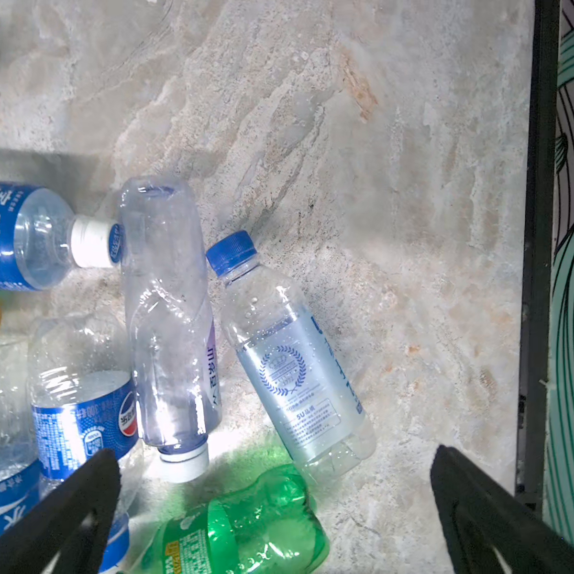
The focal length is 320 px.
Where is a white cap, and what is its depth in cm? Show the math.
Location: (184, 467)
Edge pixels: (160, 470), (208, 459)
Size in the image = sqrt((208 - 160)^2 + (470 - 459)^2) = 49 px
Real size: about 3.2 cm
Depth = focal length * real size / size in the image = 320 * 3.2 / 49 = 20.9 cm
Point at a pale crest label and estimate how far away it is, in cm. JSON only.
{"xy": [293, 378], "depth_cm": 20.1}
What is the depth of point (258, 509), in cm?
21.9
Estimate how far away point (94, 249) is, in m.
0.200
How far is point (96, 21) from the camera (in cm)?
24.1
